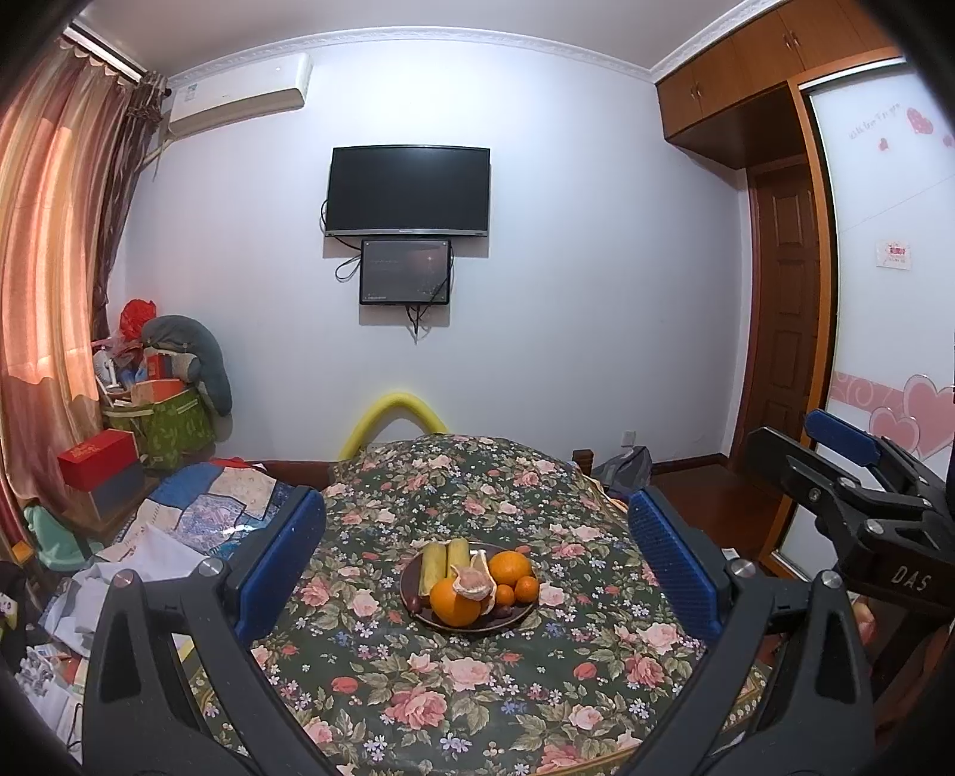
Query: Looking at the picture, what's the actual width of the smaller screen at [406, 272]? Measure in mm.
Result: 382 millimetres
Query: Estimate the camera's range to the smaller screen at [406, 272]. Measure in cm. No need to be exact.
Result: 149 centimetres
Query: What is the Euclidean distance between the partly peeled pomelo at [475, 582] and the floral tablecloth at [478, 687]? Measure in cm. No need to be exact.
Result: 13 centimetres
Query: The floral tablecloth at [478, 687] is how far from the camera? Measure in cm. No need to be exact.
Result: 29 centimetres
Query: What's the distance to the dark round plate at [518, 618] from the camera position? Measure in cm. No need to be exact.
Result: 39 centimetres
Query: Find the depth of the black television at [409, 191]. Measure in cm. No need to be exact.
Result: 142 centimetres
